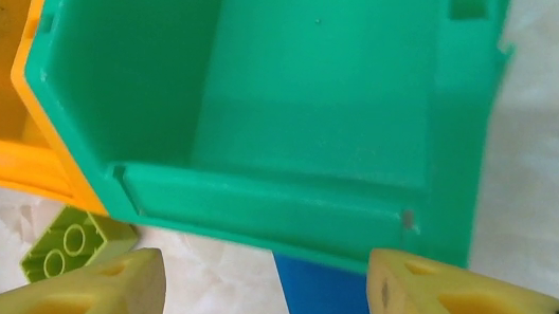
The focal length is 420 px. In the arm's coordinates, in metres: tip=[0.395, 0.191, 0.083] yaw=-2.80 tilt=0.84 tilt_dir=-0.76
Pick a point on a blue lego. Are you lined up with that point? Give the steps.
Blue lego: pixel (325, 297)
Where the gripper would land if it went straight down: (313, 260)
Gap right in the picture ≈ 0.000 m
Gap up in the picture ≈ -0.011 m
Picture right, in the arm's axes = (cos(yaw), sin(yaw)) = (cos(-2.80), sin(-2.80)) = (-0.942, -0.335)
Picture up, in the arm's axes = (-sin(yaw), cos(yaw)) = (0.335, -0.942)
Move = gap right · picture right + gap up · picture up = 0.000 · (-0.942, -0.335) + (-0.011) · (0.335, -0.942) = (-0.004, 0.010) m
Target = tip + move = (0.395, 0.191) + (-0.004, 0.010) = (0.391, 0.201) m
Length of the move = √((-0.004)² + 0.010²) = 0.011 m
Lined up (within 0.02 m)? 0.011 < 0.02, so yes
